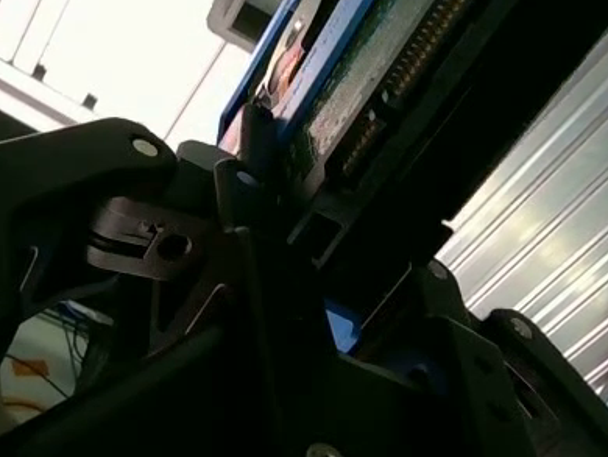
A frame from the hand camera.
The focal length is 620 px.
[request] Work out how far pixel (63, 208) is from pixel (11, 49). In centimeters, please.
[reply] 37.7
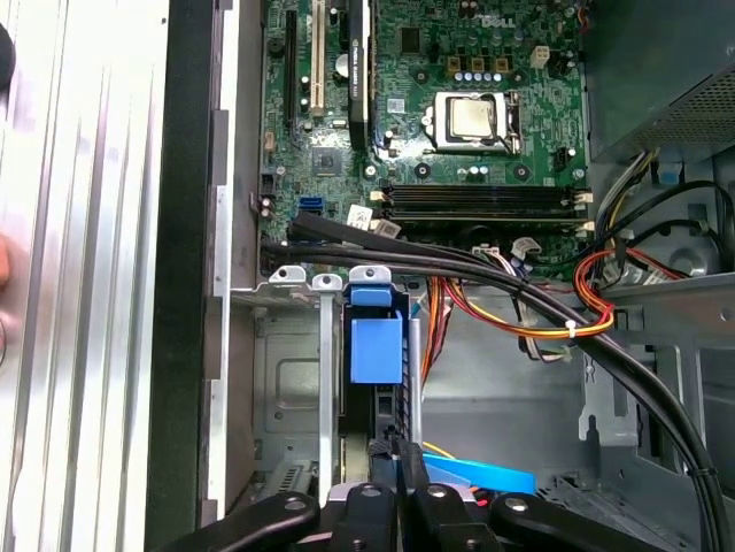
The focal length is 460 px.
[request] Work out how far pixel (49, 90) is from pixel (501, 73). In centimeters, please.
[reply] 35.7
